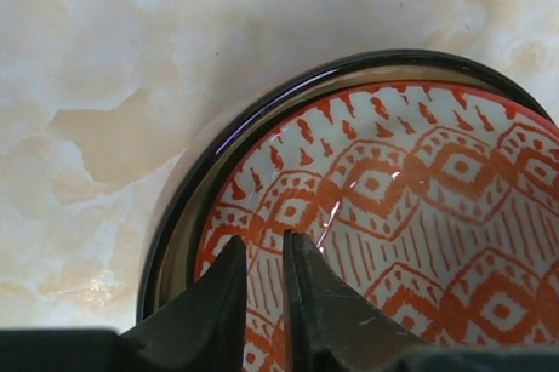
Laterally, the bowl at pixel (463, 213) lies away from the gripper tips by two inches to the right.
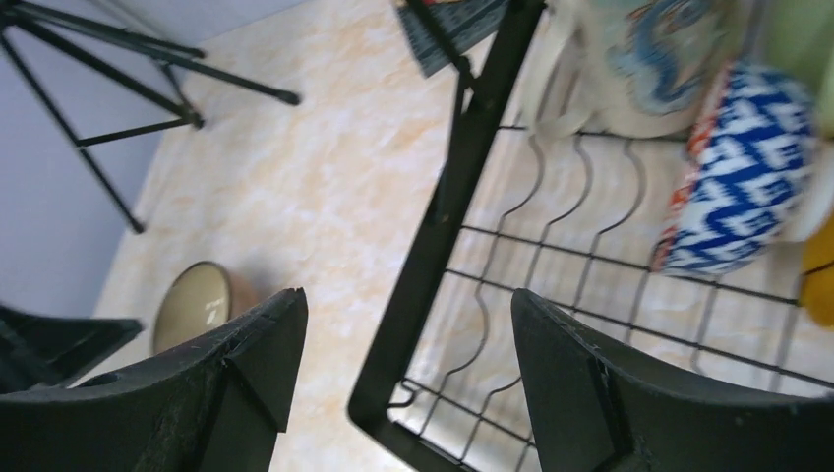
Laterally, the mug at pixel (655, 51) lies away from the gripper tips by five inches to the right.
